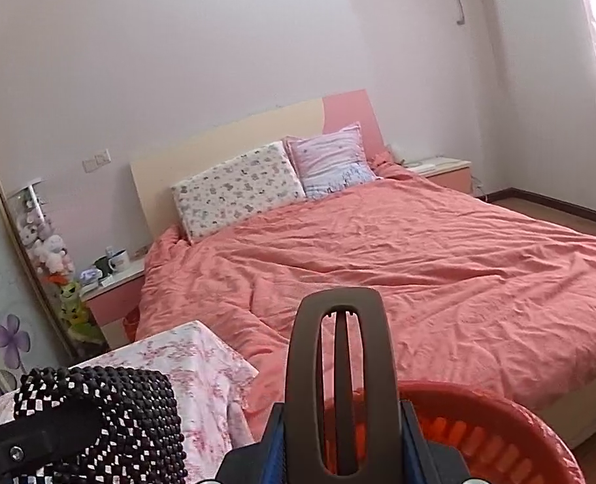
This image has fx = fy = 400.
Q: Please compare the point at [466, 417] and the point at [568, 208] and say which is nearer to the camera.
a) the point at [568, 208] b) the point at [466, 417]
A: b
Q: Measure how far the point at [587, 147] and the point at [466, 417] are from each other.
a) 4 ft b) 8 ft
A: b
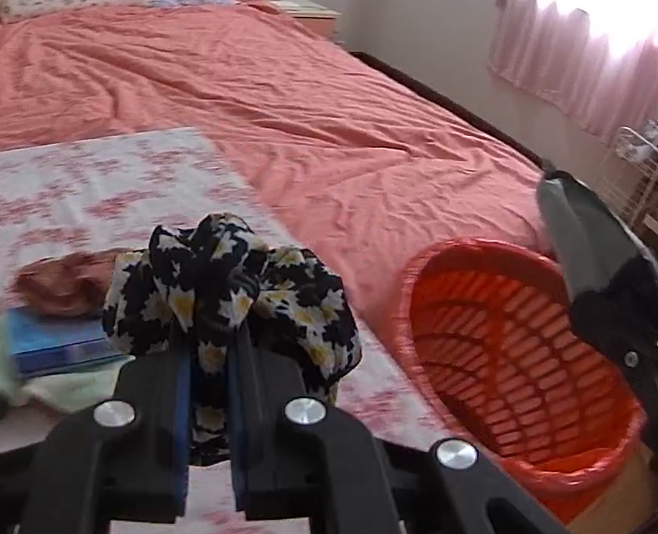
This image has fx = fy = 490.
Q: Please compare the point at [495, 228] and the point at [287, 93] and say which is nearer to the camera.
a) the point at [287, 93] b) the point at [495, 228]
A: b
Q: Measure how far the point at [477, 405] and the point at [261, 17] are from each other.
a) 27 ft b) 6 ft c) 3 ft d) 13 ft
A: b
